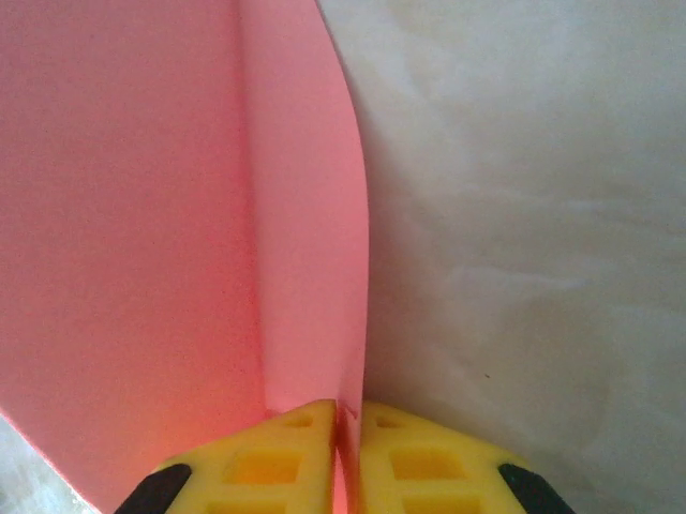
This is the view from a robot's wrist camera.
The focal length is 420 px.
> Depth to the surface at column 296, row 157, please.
3.4 inches
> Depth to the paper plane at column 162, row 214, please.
3.7 inches
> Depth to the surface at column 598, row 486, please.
2.7 inches
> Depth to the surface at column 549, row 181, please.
2.6 inches
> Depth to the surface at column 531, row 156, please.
2.6 inches
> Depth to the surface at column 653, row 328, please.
2.4 inches
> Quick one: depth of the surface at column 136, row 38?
3.3 inches
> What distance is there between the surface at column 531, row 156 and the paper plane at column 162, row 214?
3.0 inches
